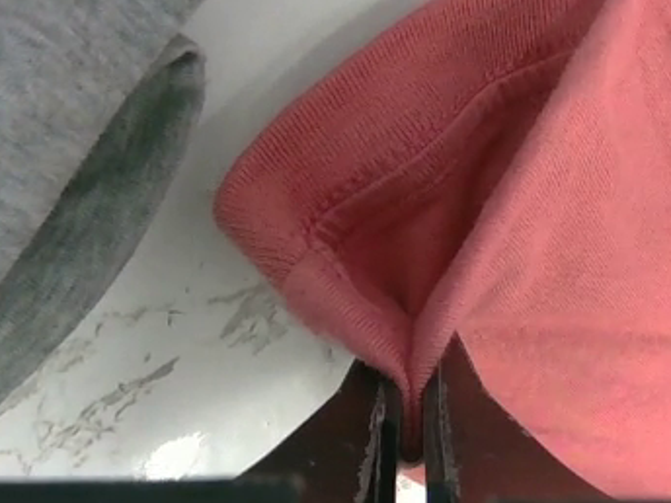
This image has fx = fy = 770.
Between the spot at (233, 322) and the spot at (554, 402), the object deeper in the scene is the spot at (554, 402).
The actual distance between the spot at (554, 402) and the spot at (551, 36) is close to 8.1 centimetres.
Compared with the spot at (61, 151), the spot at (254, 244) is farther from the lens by 4.1 centimetres.
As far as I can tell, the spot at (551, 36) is 14.6 centimetres from the camera.
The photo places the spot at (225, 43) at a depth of 13.1 centimetres.
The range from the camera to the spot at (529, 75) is 14.7 centimetres.
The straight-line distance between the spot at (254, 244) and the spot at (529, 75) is 6.3 centimetres.
